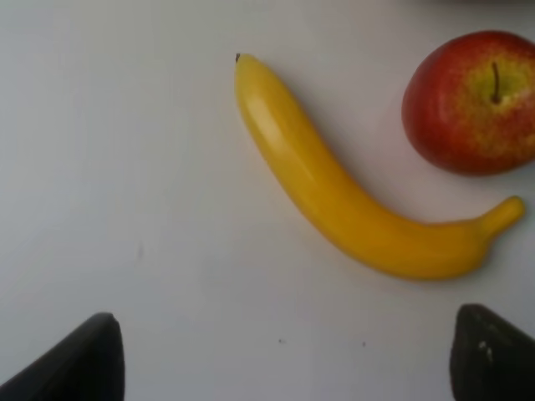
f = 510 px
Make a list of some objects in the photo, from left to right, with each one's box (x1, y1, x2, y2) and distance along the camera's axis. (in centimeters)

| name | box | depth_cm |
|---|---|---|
| yellow banana | [235, 54, 524, 279] | 28.2 |
| red apple | [402, 31, 535, 175] | 25.9 |

